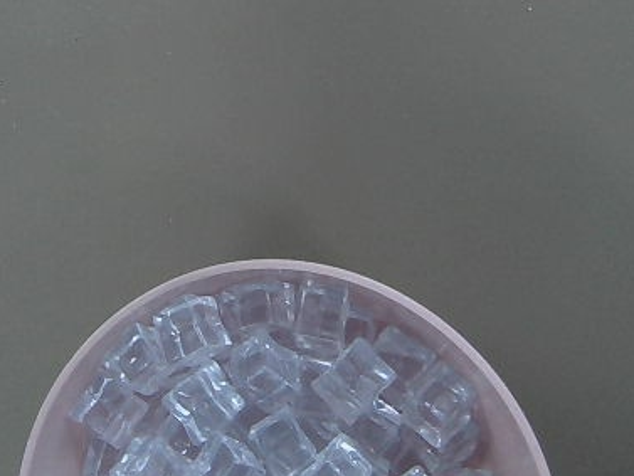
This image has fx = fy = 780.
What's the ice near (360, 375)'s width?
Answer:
Width-wise, the ice near (360, 375) comes in at 28 millimetres.
